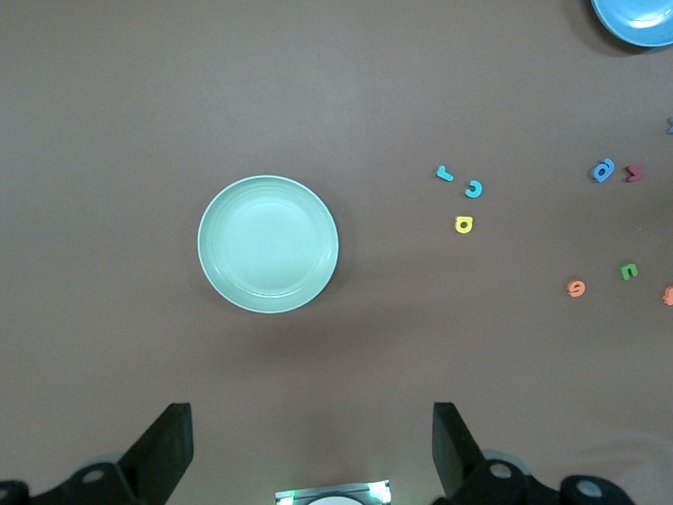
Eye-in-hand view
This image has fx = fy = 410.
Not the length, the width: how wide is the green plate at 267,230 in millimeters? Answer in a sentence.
The breadth of the green plate at 267,230 is about 198 mm.
